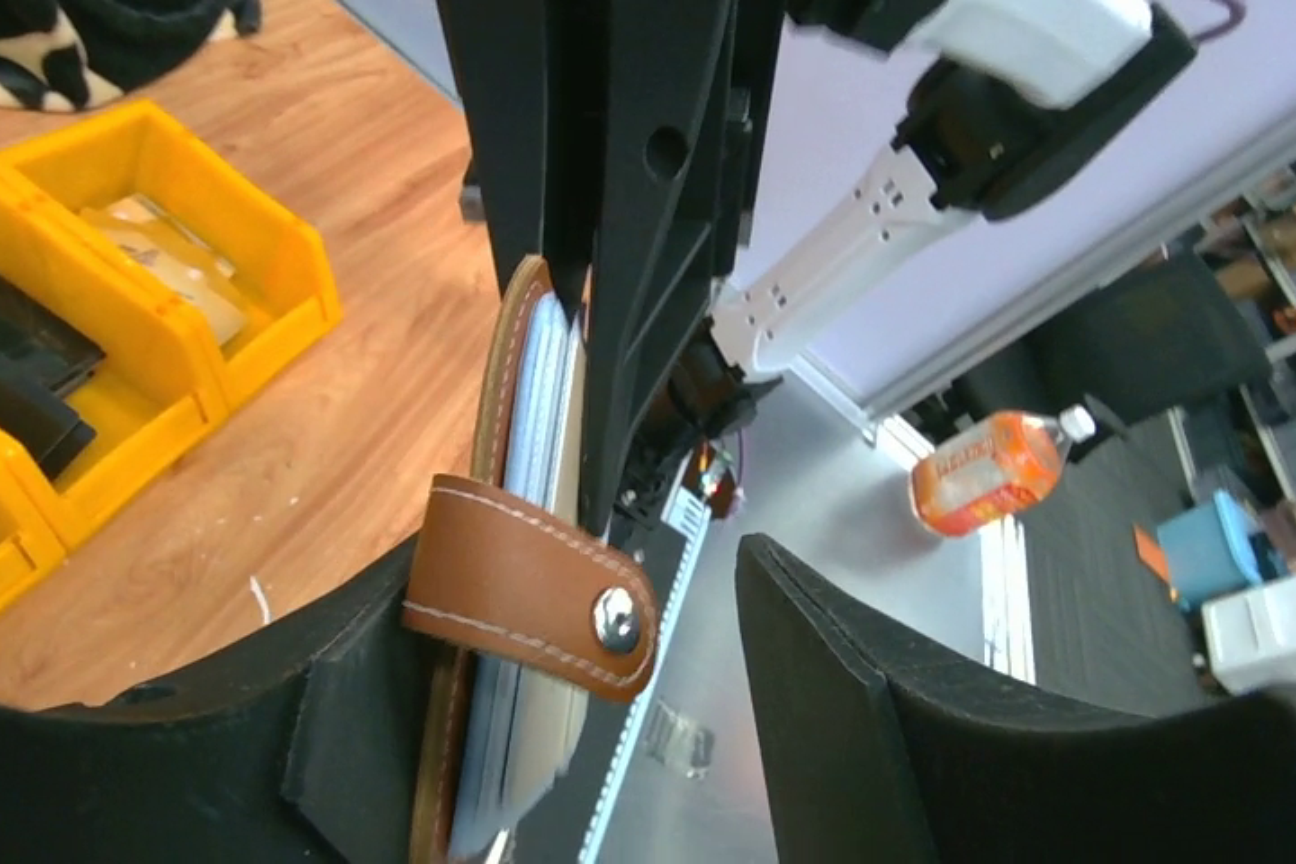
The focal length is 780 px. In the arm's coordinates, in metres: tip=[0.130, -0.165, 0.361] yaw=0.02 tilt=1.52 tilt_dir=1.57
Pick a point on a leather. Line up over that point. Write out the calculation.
Leather: at (515, 571)
Where the gripper would land: (233, 826)
Error right in the image ≈ -0.024 m (measured parallel to the ground, though from here the point appears right of the landing spot)
Error up in the image ≈ -0.024 m (measured parallel to the ground, though from here the point appears above the landing spot)
Image right, in the arm's axes = (cos(yaw), sin(yaw)) = (cos(0.02), sin(0.02)) = (1.000, 0.020)
Image up, in the arm's axes = (-sin(yaw), cos(yaw)) = (-0.020, 1.000)
Move = error right × image right + error up × image up = -0.024 × (1.000, 0.020) + (-0.024) × (-0.020, 1.000) = (-0.024, -0.024) m
New position = tip + move = (0.130, -0.165) + (-0.024, -0.024) = (0.106, -0.189) m
Length of the move = √((-0.024)² + (-0.024)²) = 0.034 m
Already lined up (within 0.02 m)? 0.034 ≥ 0.02, so no
